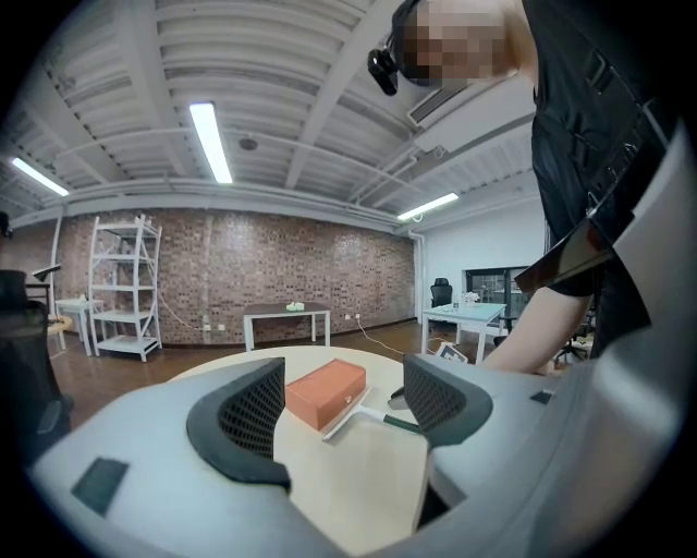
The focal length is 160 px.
Let me check the distance from the squeegee at (356, 410) to the box at (323, 389).
Answer: 0.4 feet
Range to the spot at (429, 193)?
Answer: 10.2 feet
Looking at this photo, would you say the spot at (482, 308) is nearer to the camera than the squeegee at (356, 410)?
Answer: No
Roughly how far is the spot at (297, 323) from the spot at (482, 308) in the actual scene?
Answer: 9.7 feet
Could you work out the distance between the spot at (429, 193) and the spot at (265, 335)?
Answer: 14.1 feet
Which of the spot at (304, 222) or the spot at (228, 301) is the shorter distance from the camera?
Answer: The spot at (228, 301)
What's the depth of the box at (323, 389) in this frame?
Answer: 1.3 feet
